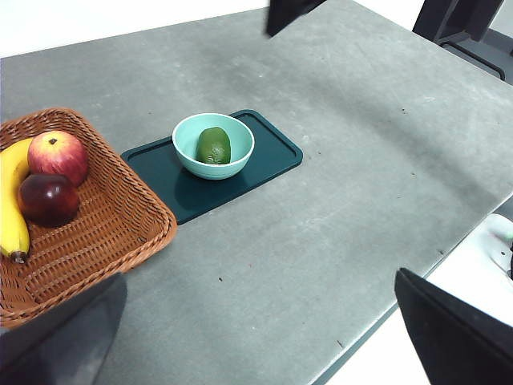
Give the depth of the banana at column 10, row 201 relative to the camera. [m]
0.43 m
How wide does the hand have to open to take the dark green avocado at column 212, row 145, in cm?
5 cm
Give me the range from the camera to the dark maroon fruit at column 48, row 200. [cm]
42 cm
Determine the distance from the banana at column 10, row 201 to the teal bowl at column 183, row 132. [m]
0.23 m
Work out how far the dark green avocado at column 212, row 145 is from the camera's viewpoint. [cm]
54 cm
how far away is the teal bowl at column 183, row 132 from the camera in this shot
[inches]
21 in
